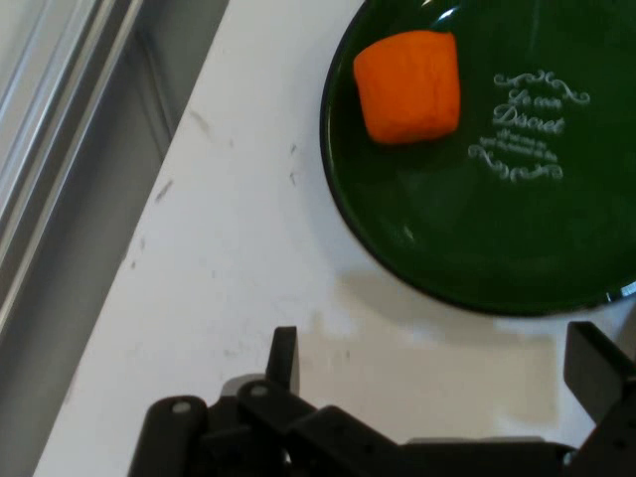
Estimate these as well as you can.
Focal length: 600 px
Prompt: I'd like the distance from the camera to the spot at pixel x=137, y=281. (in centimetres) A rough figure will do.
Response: 42

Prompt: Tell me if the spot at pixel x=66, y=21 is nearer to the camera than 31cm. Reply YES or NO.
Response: NO

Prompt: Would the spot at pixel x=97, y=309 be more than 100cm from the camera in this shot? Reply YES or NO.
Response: NO

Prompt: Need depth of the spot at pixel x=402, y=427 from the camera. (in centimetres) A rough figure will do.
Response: 35

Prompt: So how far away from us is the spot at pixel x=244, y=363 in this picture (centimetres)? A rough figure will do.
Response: 39

